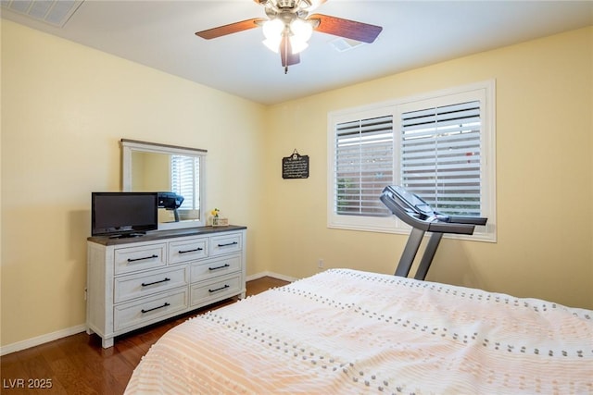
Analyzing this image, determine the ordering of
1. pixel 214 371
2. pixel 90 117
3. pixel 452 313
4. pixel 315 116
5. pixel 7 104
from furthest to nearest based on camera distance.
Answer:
pixel 315 116
pixel 90 117
pixel 7 104
pixel 452 313
pixel 214 371

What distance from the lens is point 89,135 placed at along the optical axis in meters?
2.71

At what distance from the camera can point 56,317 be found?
100 inches

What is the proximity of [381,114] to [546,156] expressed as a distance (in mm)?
1597

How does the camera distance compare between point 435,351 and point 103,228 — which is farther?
point 103,228

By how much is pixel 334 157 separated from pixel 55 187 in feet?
9.55

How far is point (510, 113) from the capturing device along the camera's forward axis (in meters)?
2.67

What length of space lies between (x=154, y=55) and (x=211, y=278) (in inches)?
92.6

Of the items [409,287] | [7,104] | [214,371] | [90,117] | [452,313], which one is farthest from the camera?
[90,117]

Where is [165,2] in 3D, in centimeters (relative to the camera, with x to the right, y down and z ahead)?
(-93, -138, 207)

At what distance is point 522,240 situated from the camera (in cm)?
262

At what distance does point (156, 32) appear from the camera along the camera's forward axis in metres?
2.46

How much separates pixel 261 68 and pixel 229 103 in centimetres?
99

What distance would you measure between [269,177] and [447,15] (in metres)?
3.00

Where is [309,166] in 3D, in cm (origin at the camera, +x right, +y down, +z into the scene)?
(19, -42, 404)

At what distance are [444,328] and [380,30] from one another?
5.42ft

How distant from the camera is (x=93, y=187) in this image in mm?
2725

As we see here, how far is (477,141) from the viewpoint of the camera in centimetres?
283

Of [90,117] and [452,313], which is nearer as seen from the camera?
[452,313]

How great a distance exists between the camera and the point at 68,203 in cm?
259

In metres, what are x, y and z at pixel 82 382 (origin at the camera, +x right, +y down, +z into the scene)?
(-1.44, 1.25, 1.97)

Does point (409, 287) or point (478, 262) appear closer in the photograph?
point (409, 287)

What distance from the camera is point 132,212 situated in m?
2.77
